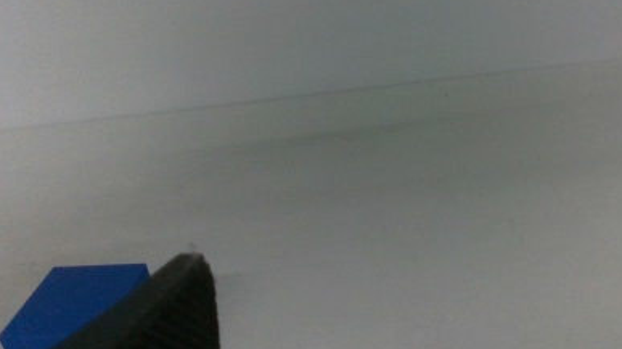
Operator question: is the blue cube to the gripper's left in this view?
Yes

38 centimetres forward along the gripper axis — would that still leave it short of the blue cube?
No

